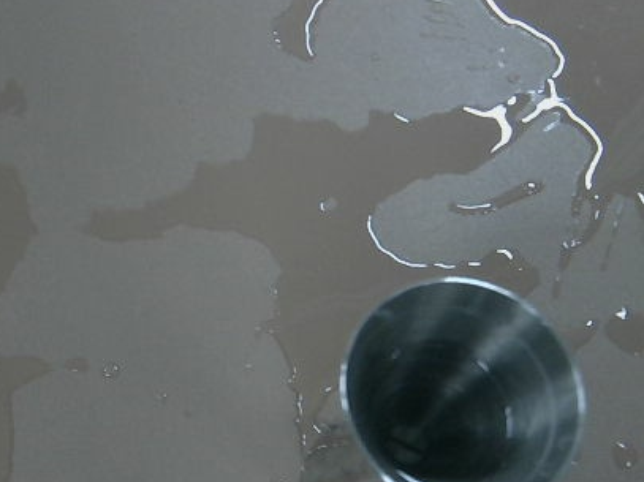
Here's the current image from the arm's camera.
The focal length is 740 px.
(1) How far does the spot at pixel column 290, row 176 sit from the spot at pixel column 303, row 327 (m)?
Solution: 0.064
(2) Estimate the distance between the camera and the spot at pixel column 310, row 26. Measure in m.
Solution: 0.328
(3) If you measured straight from the spot at pixel column 310, row 26 to the spot at pixel column 334, row 179 with a ruler, what would you get (m)?
Solution: 0.077
(4) Tell me if the spot at pixel column 230, row 124 is nearer to the camera than 0.7 meters.
Solution: Yes.
(5) The spot at pixel column 334, row 179 — depth (m)?
Solution: 0.295
(6) depth from camera for the spot at pixel column 290, row 176
Measure in m.
Solution: 0.293
(7) Along the viewing direction, how far away is the spot at pixel column 371, row 26 (m)?
Solution: 0.331
